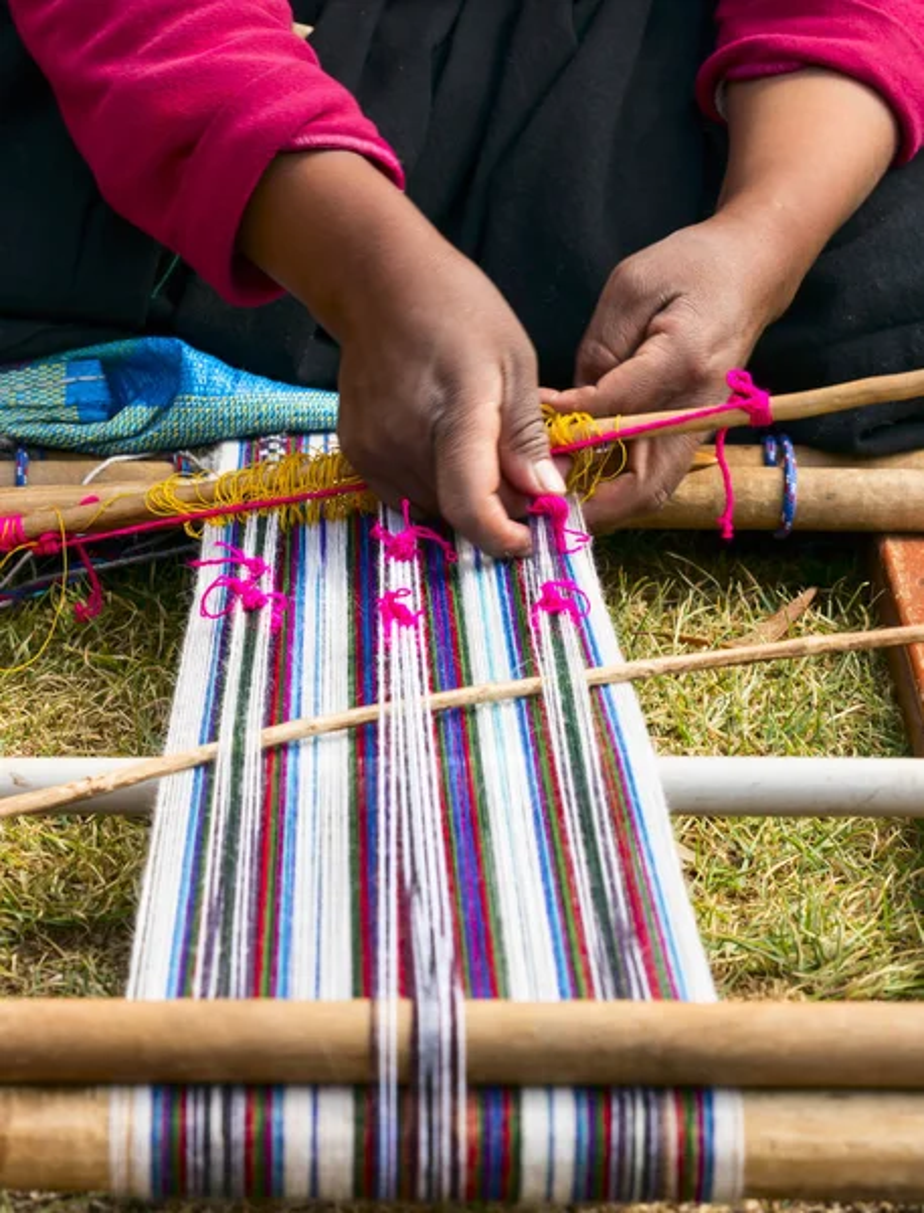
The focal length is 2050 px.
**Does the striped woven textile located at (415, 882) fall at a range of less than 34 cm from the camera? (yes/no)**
No.

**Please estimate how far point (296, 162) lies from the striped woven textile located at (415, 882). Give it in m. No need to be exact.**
0.33

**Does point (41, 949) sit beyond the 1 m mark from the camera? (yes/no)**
No.

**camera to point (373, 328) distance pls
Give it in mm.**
843

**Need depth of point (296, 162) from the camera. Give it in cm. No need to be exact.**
87

